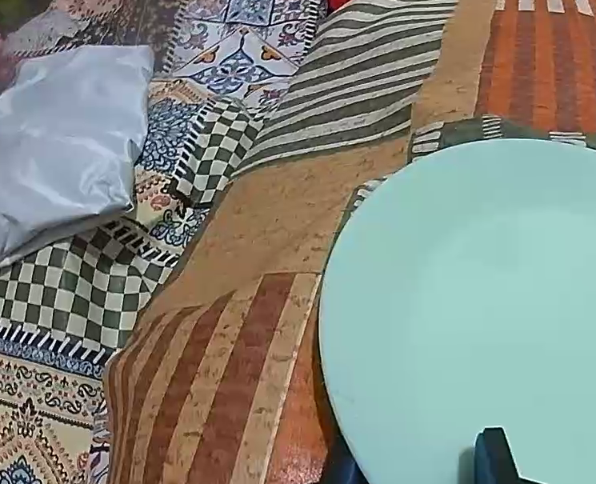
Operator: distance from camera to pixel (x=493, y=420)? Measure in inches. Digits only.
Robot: 4.5
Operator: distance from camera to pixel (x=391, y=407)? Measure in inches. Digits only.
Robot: 4.4
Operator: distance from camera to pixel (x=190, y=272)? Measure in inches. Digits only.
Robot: 8.8
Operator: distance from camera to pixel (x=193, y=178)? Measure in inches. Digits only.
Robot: 17.3
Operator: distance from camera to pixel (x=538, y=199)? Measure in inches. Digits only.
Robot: 6.5
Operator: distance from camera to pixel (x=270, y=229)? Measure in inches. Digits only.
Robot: 8.3
